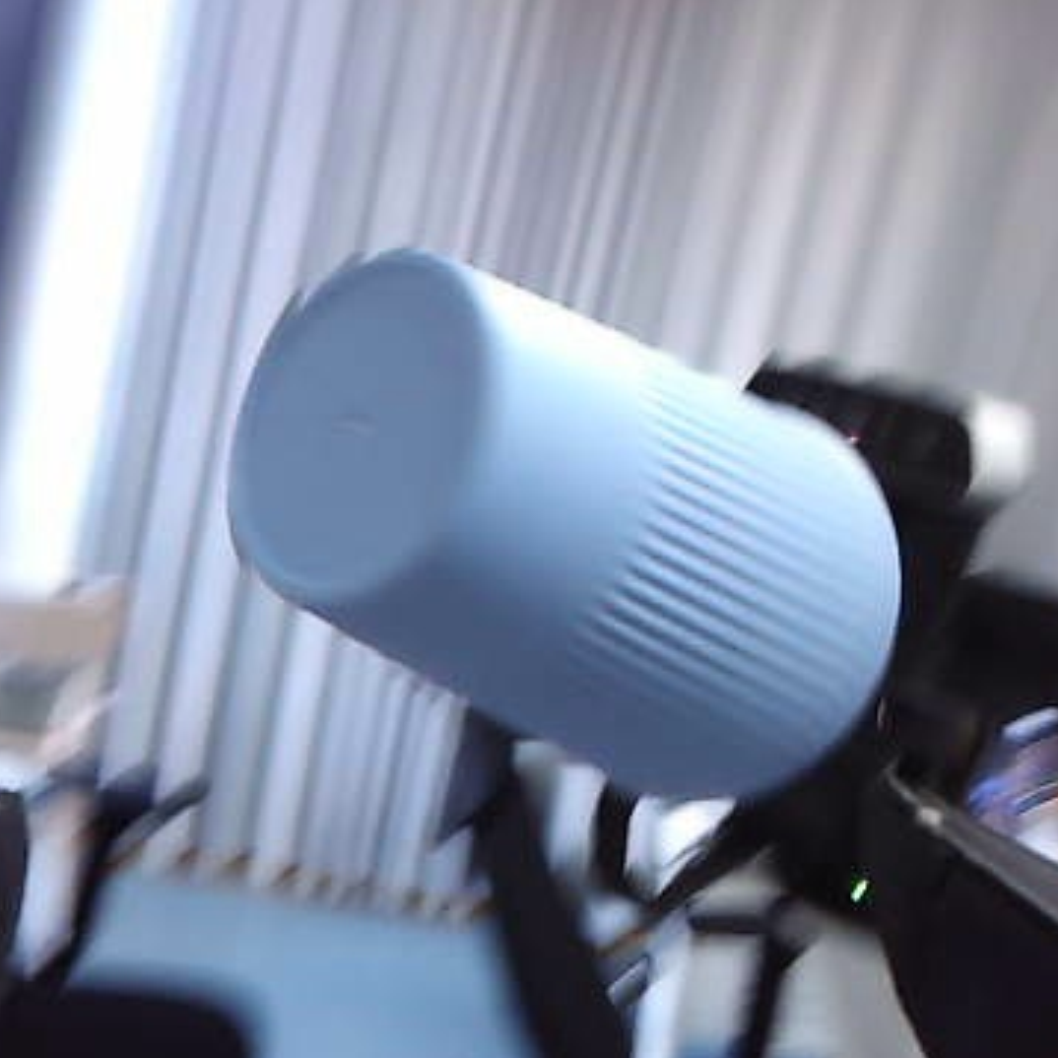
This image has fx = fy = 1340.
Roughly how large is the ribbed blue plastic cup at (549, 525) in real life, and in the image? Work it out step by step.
Real size ≈ 13.2 cm
Edge pixels: (250, 392), (879, 672)
Size in the image = √((879 - 250)² + (672 - 392)²) = 689 px
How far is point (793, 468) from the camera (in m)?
0.255
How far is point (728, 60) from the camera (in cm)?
353.2
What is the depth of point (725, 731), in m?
0.246
